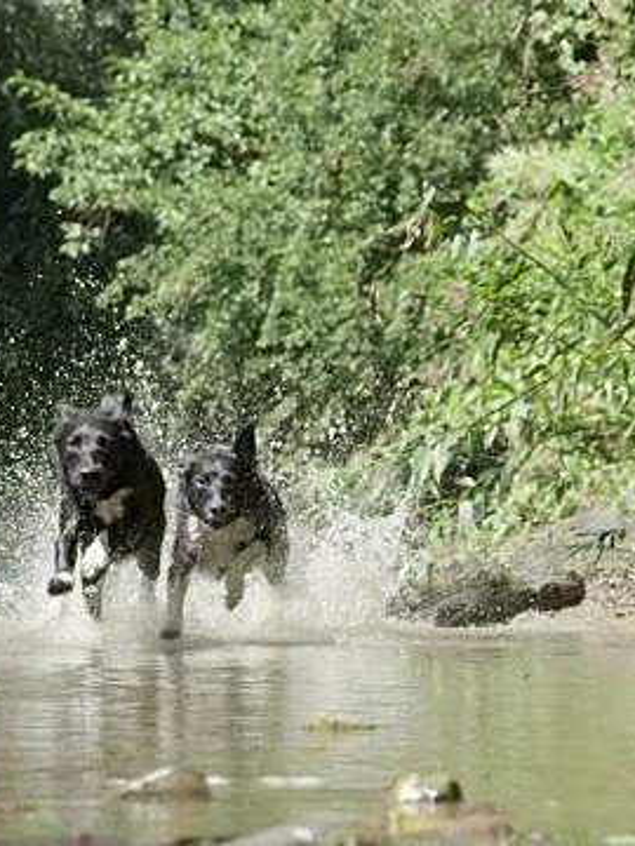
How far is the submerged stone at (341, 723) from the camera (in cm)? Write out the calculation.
Edge pixels: (304, 725), (378, 725)
True span ≈ 20.3 cm
Span in pixels = 378 − 304 = 74 px
Focal length ≈ 5430 px
Distance from the camera = focal length × true span / span in pixels = 5430 × 20.3 / 74 = 1489.6 cm
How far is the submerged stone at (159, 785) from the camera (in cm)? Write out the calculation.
Edge pixels: (120, 788), (210, 787)
True span ≈ 19.7 cm
Span in pixels = √((210 − 120)² + (788 − 787)²) = 90 px
Distance from the camera = focal length × true span / span in pixels = 5430 × 19.7 / 90 = 1188.6 cm
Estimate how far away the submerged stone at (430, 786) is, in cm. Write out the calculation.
Edge pixels: (388, 791), (463, 791)
True span ≈ 16.0 cm
Span in pixels = 463 − 388 = 75 px
Distance from the camera = focal length × true span / span in pixels = 5430 × 16.0 / 75 = 1158.4 cm
